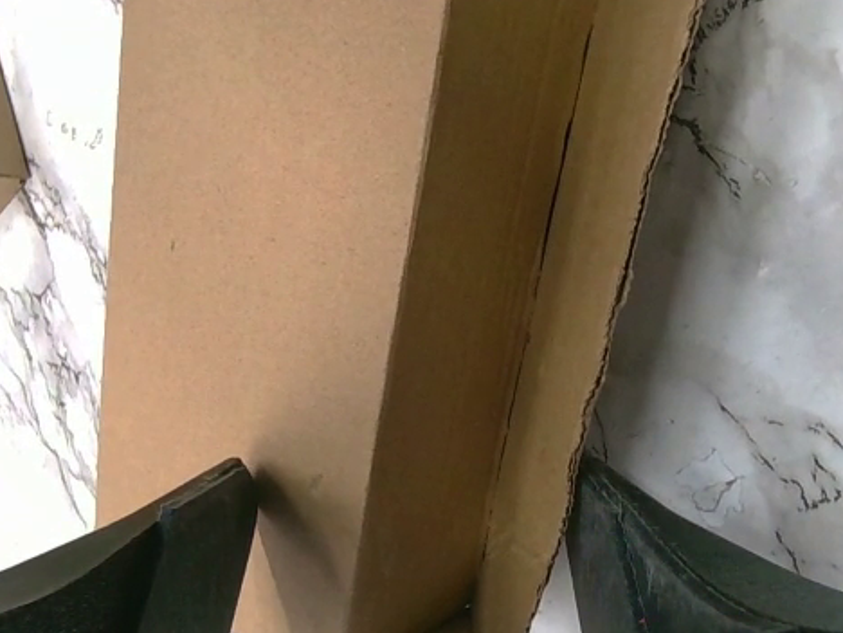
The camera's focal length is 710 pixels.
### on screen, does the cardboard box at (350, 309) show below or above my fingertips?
Above

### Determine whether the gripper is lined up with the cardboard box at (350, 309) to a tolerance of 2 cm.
No

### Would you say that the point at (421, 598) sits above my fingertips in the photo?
No

